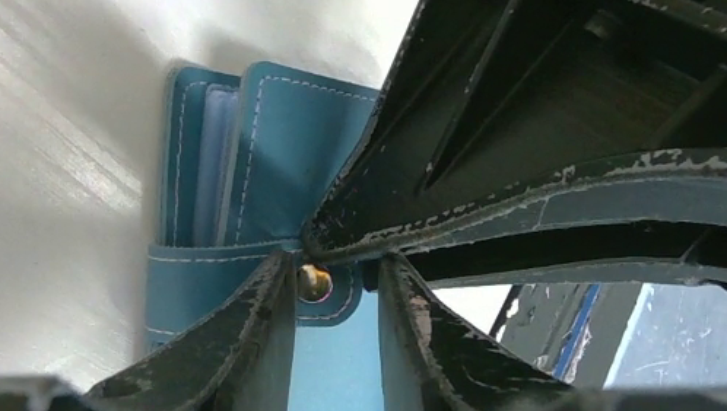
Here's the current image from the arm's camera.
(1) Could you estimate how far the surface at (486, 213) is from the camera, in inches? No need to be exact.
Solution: It's about 4 inches away.
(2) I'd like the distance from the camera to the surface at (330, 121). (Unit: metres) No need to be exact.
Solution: About 0.16 metres.
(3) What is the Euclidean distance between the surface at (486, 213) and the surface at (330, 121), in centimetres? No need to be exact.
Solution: 6 centimetres or so.
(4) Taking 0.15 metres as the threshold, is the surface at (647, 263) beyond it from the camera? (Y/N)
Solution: N
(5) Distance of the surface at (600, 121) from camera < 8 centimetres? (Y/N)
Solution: N
